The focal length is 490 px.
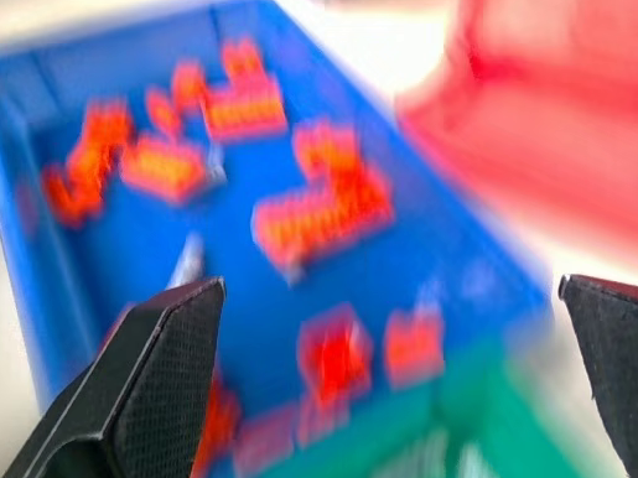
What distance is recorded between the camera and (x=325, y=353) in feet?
0.77

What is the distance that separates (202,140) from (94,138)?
0.08m

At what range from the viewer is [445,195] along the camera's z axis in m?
0.25

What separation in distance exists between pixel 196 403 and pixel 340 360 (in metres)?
0.16

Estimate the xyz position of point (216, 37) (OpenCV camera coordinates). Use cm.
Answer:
(-7.9, -15.4, 38.0)

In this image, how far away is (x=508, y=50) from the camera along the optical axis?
0.39 metres

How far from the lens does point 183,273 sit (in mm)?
276

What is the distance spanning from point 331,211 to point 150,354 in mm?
231

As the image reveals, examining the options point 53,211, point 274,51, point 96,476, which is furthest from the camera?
point 274,51

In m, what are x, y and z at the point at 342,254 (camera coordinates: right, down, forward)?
(0.013, 0.009, 0.279)

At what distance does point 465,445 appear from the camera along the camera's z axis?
0.659ft

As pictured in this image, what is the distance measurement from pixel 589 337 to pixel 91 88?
36.0 cm

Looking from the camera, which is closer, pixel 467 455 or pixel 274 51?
pixel 467 455

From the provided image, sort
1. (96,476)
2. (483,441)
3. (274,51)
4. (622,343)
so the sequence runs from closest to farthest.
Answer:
(96,476) < (622,343) < (483,441) < (274,51)

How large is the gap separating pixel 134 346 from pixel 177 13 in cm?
34.6

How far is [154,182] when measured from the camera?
326 millimetres

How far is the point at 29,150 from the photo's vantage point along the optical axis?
33.8cm

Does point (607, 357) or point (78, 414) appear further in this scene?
point (607, 357)

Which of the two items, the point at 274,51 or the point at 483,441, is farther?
the point at 274,51

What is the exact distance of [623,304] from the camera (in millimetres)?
82

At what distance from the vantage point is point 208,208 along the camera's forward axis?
12.13 inches

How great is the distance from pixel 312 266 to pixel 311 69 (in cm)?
15.3

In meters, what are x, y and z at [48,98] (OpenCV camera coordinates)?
(-0.189, -0.098, 0.343)
